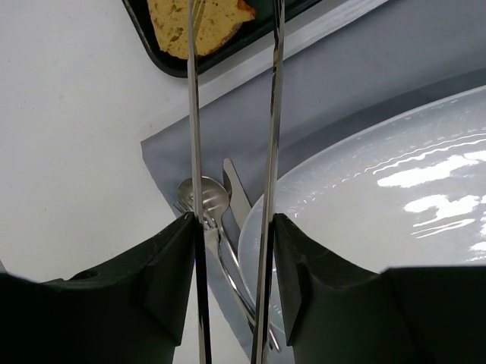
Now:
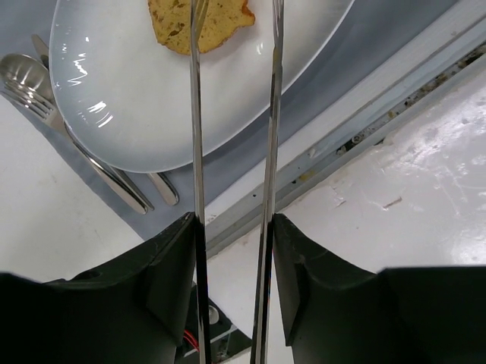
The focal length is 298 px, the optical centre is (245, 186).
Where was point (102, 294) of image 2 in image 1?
on the gripper
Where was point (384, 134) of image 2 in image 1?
out of view
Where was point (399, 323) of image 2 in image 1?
on the gripper
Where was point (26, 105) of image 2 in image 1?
hidden
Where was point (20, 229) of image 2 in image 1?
hidden
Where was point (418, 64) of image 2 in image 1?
out of view
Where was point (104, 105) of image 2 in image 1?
hidden
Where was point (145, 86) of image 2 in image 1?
hidden
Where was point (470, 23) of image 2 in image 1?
out of view
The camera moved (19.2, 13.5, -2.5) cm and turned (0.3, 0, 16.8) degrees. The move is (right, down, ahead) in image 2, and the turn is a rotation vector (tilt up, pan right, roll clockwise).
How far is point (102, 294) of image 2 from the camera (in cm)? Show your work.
Match in image 1: it moves with the camera, so can't triangulate
Estimated depth ≈ 5.2 cm
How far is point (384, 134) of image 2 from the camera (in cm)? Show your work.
Match in image 1: out of view, so can't triangulate
Estimated depth ≈ 26.1 cm
